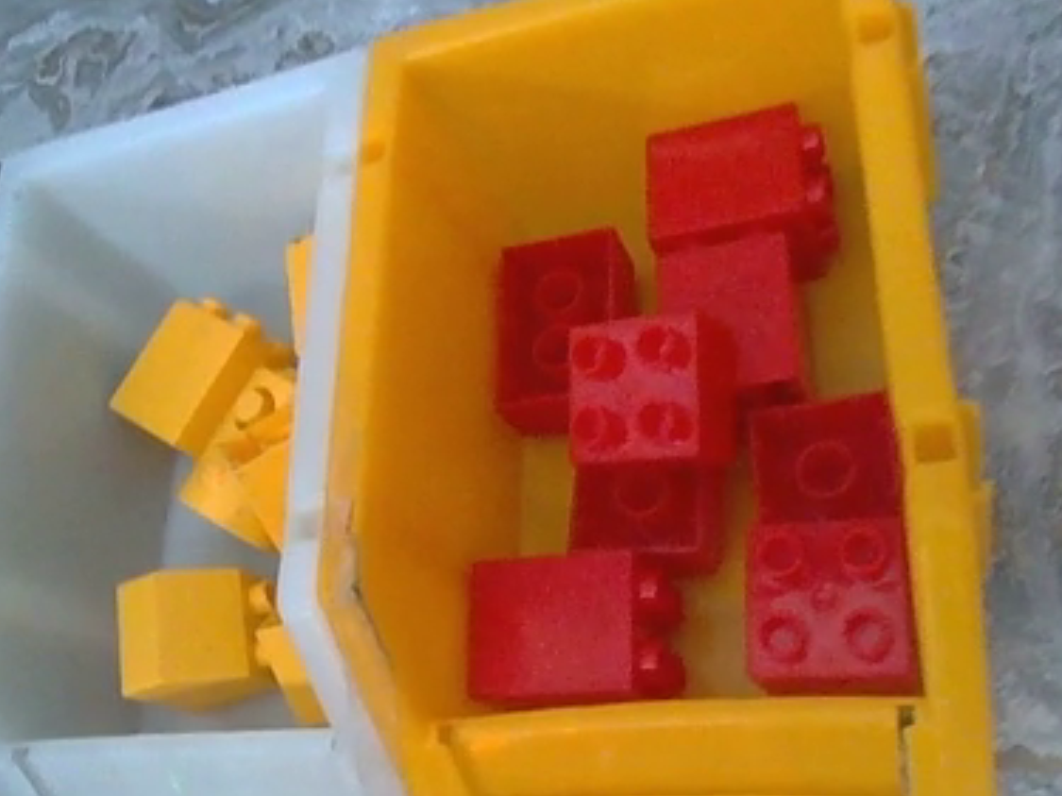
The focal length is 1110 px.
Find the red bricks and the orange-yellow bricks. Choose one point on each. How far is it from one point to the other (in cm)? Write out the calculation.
Red bricks: pixel (652, 392), depth ≈ 23.7 cm
Orange-yellow bricks: pixel (199, 375), depth ≈ 31.4 cm
Difference across the image ≈ 12.1 cm
Depth difference = 31.4 - 23.7 = 7.7 cm
Straight-line distance = sqrt(difference across the image^2 + depth difference^2) = sqrt(12.1^2 + 7.7^2) = 14.3 cm
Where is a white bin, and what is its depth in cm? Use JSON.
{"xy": [80, 307], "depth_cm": 31.9}
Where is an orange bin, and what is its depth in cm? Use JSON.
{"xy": [590, 49], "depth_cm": 25.5}
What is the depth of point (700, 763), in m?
0.217
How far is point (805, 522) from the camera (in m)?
0.239
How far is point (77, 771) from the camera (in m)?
0.272
